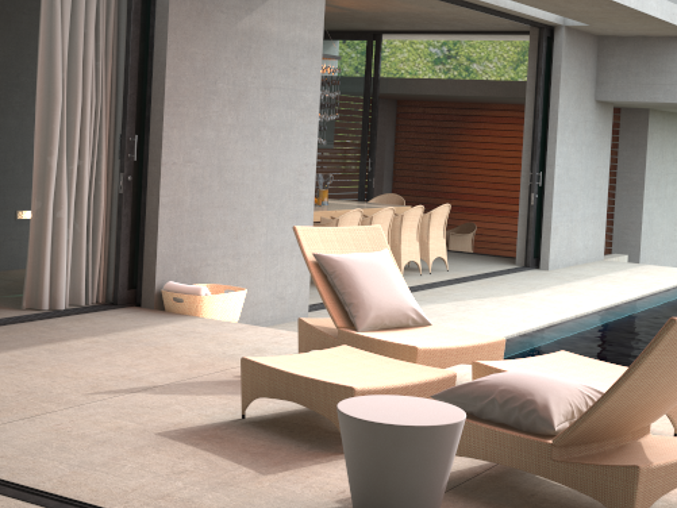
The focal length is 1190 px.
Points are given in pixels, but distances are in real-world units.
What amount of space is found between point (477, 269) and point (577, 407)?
10.7 metres

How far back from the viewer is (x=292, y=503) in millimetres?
4543

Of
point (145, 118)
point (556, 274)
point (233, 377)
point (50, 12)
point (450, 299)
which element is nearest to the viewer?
point (233, 377)

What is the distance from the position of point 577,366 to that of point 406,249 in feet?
26.1

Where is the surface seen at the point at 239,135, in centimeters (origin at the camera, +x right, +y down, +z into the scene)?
(-80, -96, 965)

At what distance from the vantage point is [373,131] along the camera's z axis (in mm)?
18208

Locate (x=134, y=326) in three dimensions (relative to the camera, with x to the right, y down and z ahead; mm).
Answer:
(-1392, 489, 8173)

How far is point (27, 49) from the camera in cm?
1044

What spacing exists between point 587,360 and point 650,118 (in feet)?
46.0

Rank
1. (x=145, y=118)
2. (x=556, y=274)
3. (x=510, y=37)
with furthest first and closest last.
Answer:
(x=510, y=37) > (x=556, y=274) > (x=145, y=118)

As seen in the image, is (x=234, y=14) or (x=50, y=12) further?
(x=234, y=14)

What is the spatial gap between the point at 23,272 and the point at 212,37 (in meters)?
2.86

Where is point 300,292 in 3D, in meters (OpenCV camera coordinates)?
(-0.34, 0.34, 10.70)

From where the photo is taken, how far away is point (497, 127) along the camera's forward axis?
69.2 ft

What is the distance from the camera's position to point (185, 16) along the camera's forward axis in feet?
29.2

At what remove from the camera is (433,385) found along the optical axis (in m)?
5.60

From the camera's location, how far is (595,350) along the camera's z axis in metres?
10.1

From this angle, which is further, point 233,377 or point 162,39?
point 162,39

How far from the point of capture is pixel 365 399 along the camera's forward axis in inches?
180

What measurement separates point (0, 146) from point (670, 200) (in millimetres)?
13787

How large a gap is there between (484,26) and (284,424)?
458 inches

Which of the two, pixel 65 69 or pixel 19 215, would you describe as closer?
pixel 65 69

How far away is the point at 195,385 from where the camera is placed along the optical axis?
644cm
